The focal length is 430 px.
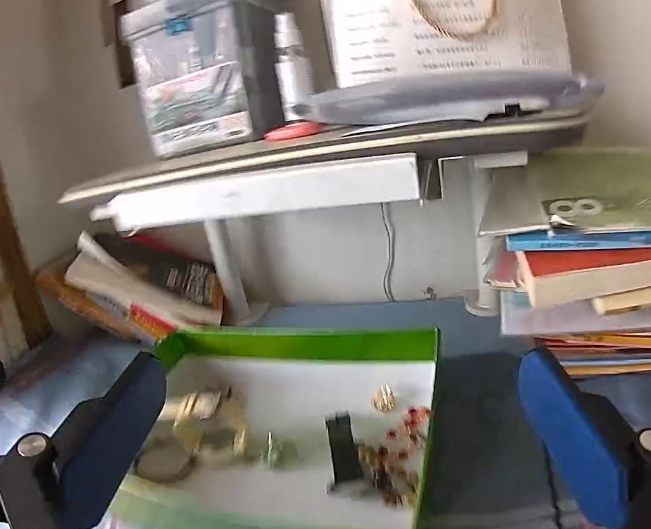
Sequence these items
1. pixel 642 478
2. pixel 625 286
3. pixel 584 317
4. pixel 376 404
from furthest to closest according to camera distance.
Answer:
pixel 376 404
pixel 584 317
pixel 625 286
pixel 642 478

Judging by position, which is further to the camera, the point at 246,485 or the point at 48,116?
the point at 48,116

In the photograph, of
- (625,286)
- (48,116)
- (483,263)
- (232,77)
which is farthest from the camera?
(48,116)

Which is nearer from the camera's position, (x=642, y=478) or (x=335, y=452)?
(x=642, y=478)

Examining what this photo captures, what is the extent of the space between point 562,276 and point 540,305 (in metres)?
0.028

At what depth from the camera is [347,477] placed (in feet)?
0.872

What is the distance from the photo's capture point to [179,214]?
305 mm

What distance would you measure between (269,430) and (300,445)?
3.5cm

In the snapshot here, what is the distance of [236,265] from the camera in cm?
58.8

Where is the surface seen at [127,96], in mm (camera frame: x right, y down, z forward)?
(-322, -263, 593)

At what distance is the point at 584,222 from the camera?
264 millimetres

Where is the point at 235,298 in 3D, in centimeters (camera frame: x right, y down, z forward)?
(-12.7, 4.9, 59.2)

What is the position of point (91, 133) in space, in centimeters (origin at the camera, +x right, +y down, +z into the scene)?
(-40.8, -21.7, 63.3)

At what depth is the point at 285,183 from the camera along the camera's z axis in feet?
0.891

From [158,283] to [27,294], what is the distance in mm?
233

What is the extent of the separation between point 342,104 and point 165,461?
339mm

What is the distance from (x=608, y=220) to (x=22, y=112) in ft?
2.548

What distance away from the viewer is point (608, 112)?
0.428 m

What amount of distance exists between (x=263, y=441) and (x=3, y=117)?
59.7 centimetres

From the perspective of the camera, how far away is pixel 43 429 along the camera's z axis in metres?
0.393

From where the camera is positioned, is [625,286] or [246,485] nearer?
[625,286]

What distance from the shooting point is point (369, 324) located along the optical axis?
54.5cm

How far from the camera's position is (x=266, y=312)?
62.8cm
